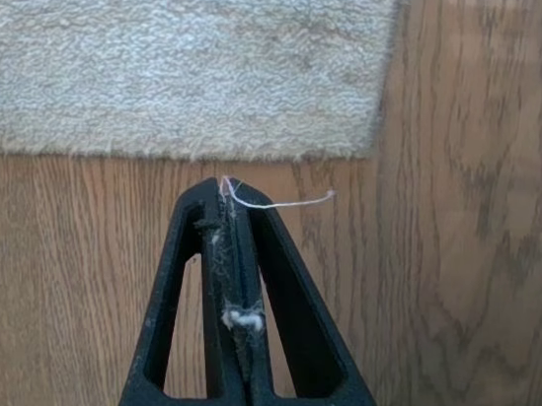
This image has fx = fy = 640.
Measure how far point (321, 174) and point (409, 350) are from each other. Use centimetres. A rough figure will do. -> 17 cm
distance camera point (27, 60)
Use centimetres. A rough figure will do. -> 40 cm
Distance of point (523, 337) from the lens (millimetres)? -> 529 mm
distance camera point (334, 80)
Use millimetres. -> 420 mm
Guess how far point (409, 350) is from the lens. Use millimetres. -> 524 mm
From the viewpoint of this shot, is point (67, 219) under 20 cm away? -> No
